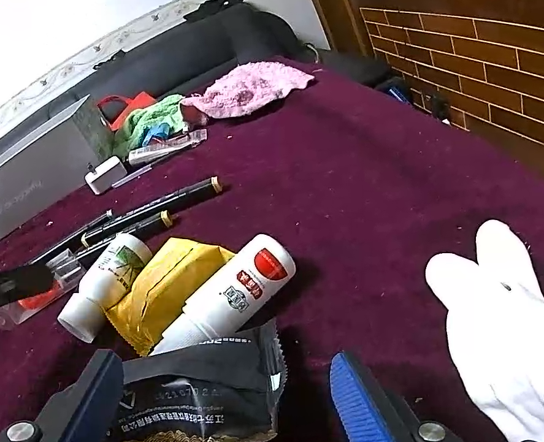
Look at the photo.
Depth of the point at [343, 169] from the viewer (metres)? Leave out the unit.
0.29
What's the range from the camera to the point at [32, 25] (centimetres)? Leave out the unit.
129
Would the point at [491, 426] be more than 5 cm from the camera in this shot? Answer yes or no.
yes
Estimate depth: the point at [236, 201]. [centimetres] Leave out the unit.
31
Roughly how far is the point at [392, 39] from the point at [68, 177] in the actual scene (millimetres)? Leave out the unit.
1009
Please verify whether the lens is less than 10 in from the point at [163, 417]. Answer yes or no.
yes
